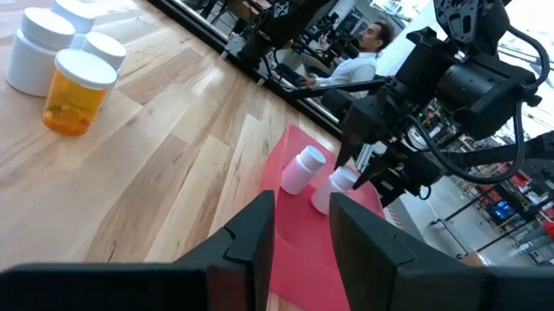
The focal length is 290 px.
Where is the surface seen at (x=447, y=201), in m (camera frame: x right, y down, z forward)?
(2.066, 0.557, 3.452)

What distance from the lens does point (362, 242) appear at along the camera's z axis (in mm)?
74

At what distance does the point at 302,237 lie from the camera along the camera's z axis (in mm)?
387

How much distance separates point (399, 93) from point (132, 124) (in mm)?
326

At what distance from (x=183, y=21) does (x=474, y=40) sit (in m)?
0.609

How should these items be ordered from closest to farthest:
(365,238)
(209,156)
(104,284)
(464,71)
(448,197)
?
(104,284), (365,238), (464,71), (209,156), (448,197)

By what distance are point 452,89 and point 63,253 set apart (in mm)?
384

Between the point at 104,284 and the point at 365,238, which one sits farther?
the point at 365,238

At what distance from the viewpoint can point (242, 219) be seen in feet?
0.266

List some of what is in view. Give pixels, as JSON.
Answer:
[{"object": "person", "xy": [362, 47]}]

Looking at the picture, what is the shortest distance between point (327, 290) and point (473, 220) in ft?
12.474

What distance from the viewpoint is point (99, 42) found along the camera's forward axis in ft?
0.926

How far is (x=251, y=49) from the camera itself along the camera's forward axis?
2.321 ft

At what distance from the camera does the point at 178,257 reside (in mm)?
254

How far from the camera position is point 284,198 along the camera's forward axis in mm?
426

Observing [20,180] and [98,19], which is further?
[98,19]

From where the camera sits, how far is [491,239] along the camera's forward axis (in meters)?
3.189

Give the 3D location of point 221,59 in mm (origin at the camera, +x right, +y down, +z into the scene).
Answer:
(-132, -229, 691)
